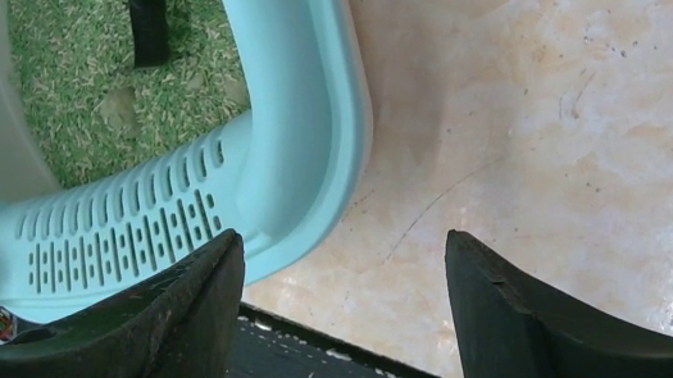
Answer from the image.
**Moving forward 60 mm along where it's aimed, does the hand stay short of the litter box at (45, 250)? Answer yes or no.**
yes

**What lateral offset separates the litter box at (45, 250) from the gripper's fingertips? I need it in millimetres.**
192 left

